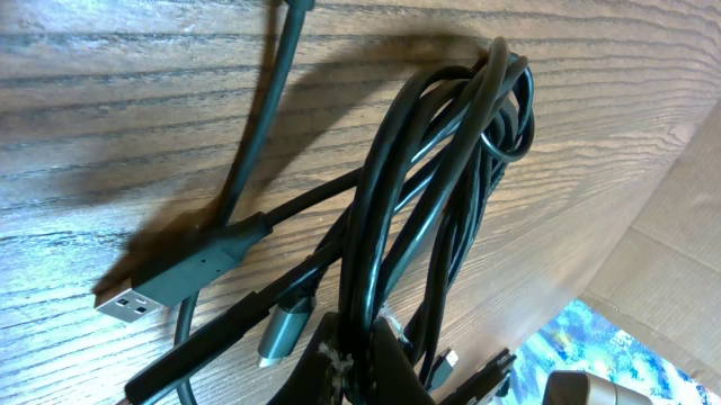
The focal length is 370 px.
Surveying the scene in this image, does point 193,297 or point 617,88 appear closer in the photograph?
point 193,297

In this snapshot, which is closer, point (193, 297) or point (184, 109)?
point (184, 109)

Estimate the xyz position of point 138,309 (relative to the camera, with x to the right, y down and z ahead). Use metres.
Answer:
(-0.063, 0.030, 0.102)

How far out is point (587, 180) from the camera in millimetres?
356

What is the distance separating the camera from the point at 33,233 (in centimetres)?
8.0

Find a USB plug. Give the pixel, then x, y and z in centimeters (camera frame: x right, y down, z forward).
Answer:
[128, 303], at (-6.3, 2.7, 9.8)

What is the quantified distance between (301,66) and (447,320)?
0.846ft

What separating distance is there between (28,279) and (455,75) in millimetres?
123

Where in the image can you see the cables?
(452,192)

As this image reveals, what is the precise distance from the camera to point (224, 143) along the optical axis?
9.7 cm

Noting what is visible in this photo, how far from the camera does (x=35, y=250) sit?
0.268 feet

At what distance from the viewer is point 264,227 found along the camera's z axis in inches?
4.35

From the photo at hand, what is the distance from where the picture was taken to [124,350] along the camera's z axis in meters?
0.11

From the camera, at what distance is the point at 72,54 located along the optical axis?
0.225 feet

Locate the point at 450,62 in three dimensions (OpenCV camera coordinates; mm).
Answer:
(33, -53, 137)

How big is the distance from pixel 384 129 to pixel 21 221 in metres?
0.08

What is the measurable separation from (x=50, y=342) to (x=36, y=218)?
0.04 meters

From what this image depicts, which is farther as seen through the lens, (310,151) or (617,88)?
(617,88)

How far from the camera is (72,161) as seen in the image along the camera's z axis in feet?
0.25
